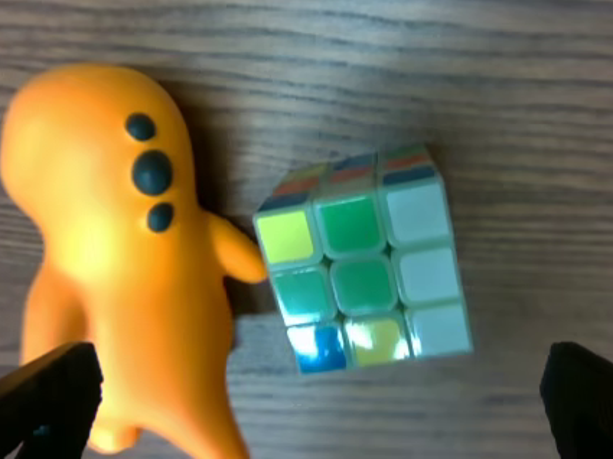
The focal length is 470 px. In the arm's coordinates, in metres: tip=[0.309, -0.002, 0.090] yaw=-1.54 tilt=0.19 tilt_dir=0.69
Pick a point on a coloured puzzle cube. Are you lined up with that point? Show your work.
Coloured puzzle cube: pixel (352, 218)
Going straight down, the gripper lands at: (332, 273)
Offset right in the picture ≈ 0.005 m
Offset up in the picture ≈ 0.017 m
Picture right, in the arm's axes = (cos(yaw), sin(yaw)) = (cos(-1.54), sin(-1.54)) = (0.031, -1.000)
Picture up, in the arm's axes = (-sin(yaw), cos(yaw)) = (1.000, 0.031)
Move = offset right * picture right + offset up * picture up = 0.005 * (0.031, -1.000) + 0.017 * (1.000, 0.031) = (0.017, -0.004) m
Goal = tip + move = (0.309, -0.002) + (0.017, -0.004) = (0.326, -0.006) m
Distance to move = sqrt(0.017^2 + (-0.004)^2) = 0.017 m
Lined up (within 0.02 m)? 0.017 < 0.02, so yes
